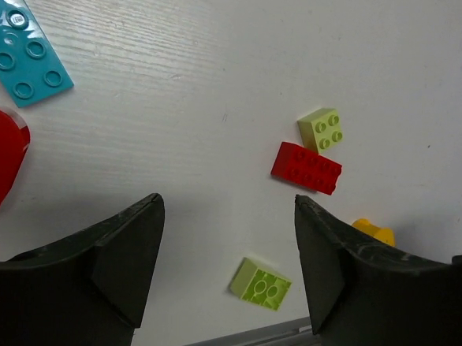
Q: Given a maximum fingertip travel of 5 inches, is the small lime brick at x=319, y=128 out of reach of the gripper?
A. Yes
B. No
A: A
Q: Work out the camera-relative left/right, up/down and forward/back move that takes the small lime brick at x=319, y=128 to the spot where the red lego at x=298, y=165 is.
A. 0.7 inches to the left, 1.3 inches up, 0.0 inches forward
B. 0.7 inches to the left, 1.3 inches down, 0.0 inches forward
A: B
